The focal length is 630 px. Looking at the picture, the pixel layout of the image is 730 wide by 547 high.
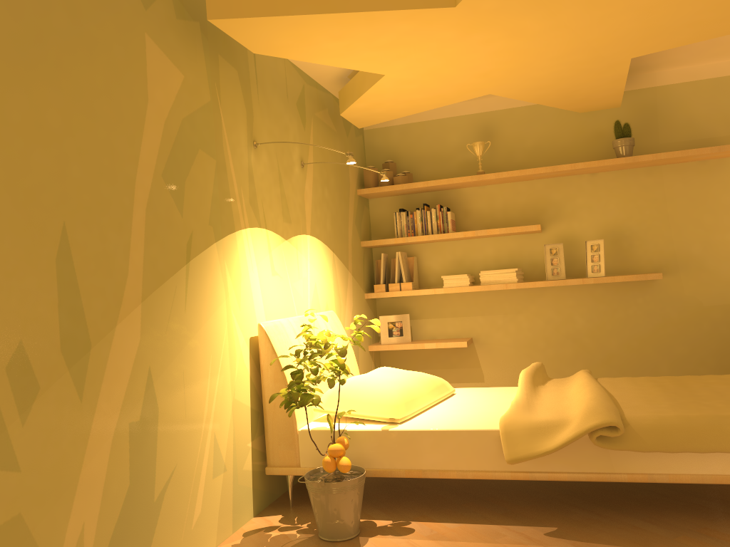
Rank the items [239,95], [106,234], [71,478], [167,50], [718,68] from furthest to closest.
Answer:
[718,68]
[239,95]
[167,50]
[106,234]
[71,478]

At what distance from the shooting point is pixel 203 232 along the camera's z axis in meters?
2.70

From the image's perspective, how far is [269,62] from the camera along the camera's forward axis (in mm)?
3480

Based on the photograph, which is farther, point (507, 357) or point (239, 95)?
point (507, 357)

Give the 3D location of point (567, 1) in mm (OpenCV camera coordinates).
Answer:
(843, -1134, 2637)

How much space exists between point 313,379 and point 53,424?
914 mm

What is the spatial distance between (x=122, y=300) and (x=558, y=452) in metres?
1.81

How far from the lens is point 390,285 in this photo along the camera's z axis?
480 centimetres

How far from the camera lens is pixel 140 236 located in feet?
7.49

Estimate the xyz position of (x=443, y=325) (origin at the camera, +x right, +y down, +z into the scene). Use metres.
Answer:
(0.61, 0.41, 4.95)

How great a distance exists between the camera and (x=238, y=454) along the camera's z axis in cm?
283

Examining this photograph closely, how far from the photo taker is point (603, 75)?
12.0 feet

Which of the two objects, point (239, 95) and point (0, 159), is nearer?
point (0, 159)

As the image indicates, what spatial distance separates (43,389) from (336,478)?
1.24 meters

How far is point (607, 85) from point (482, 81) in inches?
33.4

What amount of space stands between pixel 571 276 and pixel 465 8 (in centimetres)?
258

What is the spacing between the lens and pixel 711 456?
244 centimetres

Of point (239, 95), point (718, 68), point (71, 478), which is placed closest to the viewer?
point (71, 478)

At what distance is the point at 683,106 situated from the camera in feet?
14.6

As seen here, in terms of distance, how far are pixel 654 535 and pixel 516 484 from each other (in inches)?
31.0

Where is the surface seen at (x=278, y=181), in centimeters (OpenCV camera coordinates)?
(-48, -50, 347)

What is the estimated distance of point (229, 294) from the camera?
2.87 metres

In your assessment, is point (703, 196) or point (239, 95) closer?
point (239, 95)
